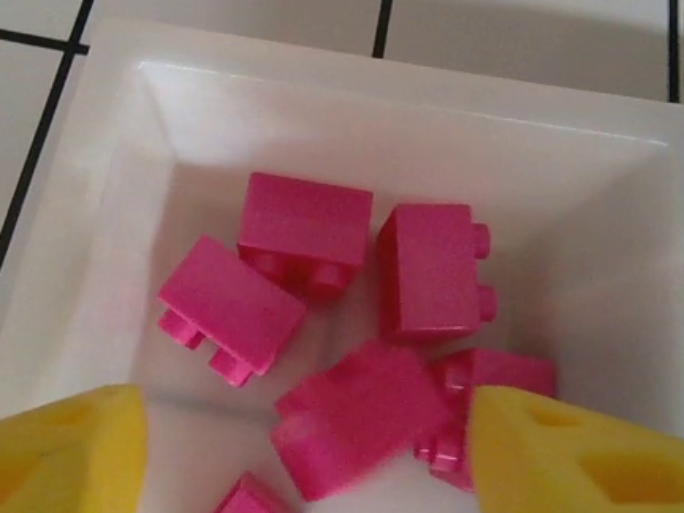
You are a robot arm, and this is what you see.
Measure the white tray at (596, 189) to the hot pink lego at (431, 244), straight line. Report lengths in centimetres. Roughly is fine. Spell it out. Four centimetres.
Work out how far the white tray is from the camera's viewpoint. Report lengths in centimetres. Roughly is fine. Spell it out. Thirteen centimetres.
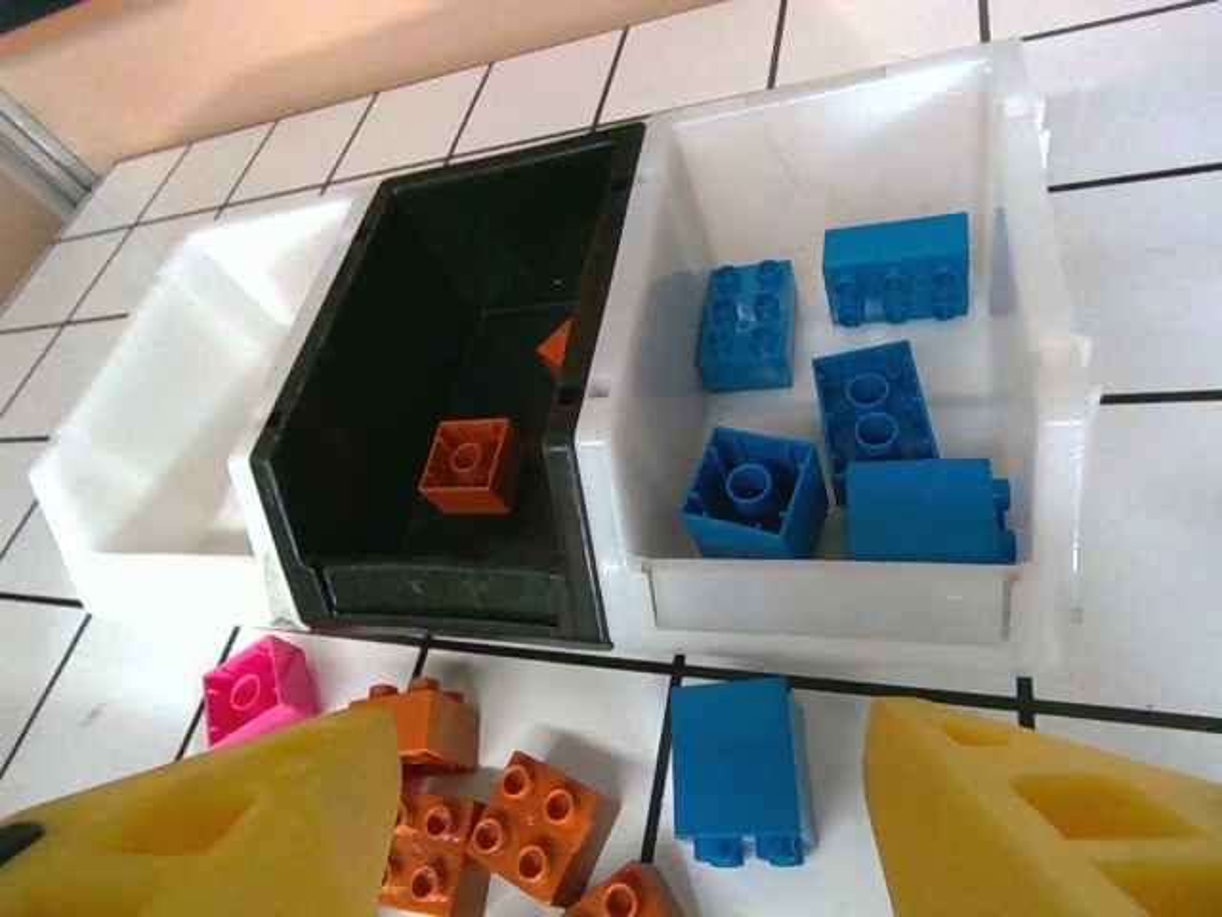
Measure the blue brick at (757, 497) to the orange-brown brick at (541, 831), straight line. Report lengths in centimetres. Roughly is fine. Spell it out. Eleven centimetres.
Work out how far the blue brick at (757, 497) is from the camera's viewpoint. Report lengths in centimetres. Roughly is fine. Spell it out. Twenty-two centimetres.
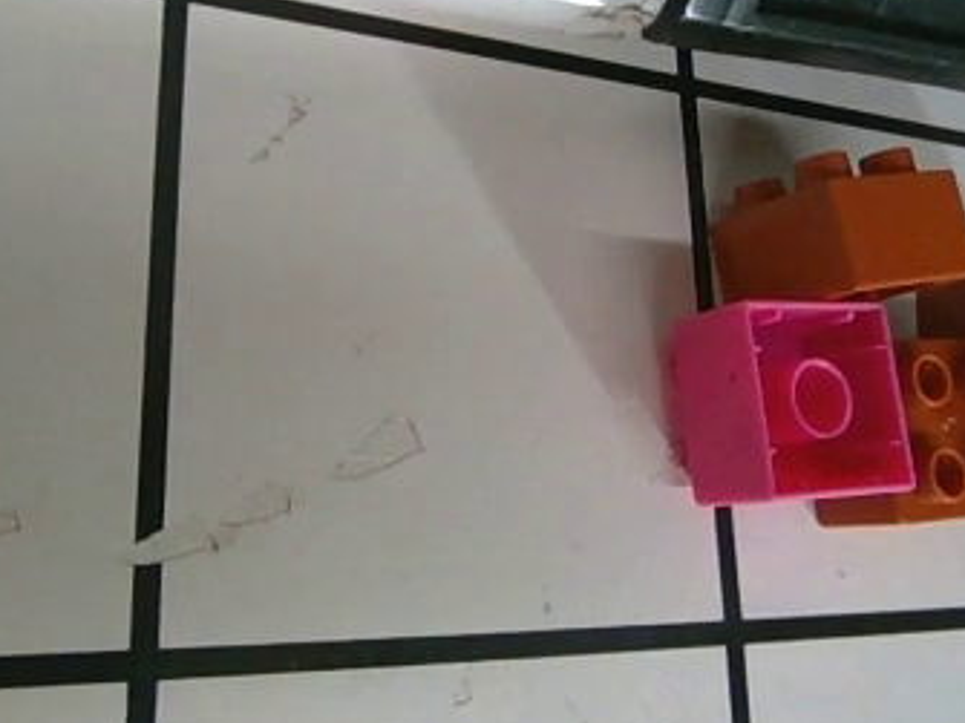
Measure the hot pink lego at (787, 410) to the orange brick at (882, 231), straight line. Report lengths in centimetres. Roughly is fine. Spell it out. Three centimetres.
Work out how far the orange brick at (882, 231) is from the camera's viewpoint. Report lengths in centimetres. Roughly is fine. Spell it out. Nineteen centimetres.
